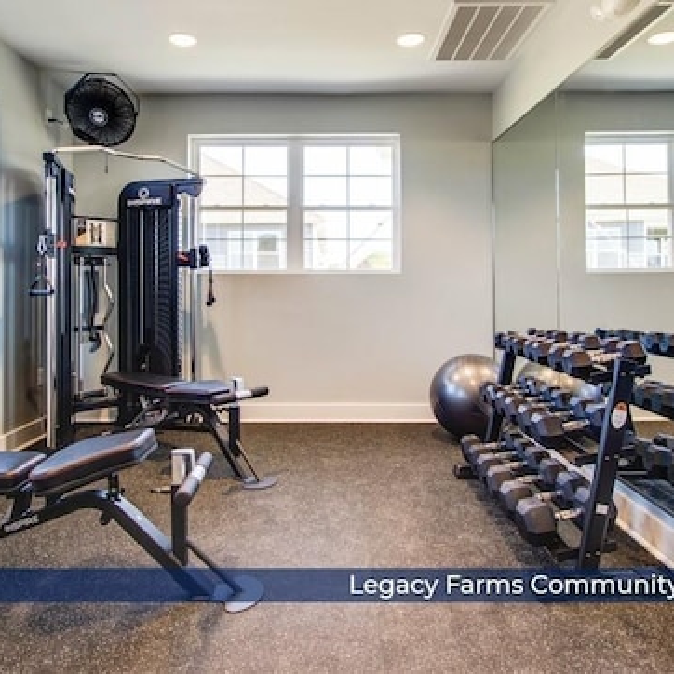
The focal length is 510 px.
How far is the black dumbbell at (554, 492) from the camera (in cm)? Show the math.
Edges: (495, 496), (587, 490)
True size ~ 38.2 cm
Size in the image = sqrt((587 - 495)**2 + (496 - 490)**2) = 92 px
Distance = focal length * true size / size in the image = 510 * 38.2 / 92 = 211.8 cm
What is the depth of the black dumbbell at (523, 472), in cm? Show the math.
Edges: (481, 474), (567, 469)
True size ~ 39.2 cm
Size in the image = sqrt((567 - 481)**2 + (474 - 469)**2) = 86 px
Distance = focal length * true size / size in the image = 510 * 39.2 / 86 = 232.5 cm
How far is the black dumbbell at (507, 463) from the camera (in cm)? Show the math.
Edges: (475, 467), (549, 456)
True size ~ 36.8 cm
Size in the image = sqrt((549 - 475)**2 + (467 - 456)**2) = 75 px
Distance = focal length * true size / size in the image = 510 * 36.8 / 75 = 250.2 cm
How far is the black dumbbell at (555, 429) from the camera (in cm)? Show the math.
Edges: (528, 427), (589, 430)
True size ~ 26.2 cm
Size in the image = sqrt((589 - 528)**2 + (430 - 427)**2) = 61 px
Distance = focal length * true size / size in the image = 510 * 26.2 / 61 = 219.0 cm
